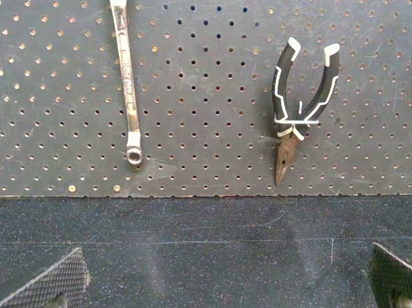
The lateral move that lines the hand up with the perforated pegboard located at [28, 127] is 8.8 in to the left.
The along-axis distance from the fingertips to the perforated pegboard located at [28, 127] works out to 8.4 in.
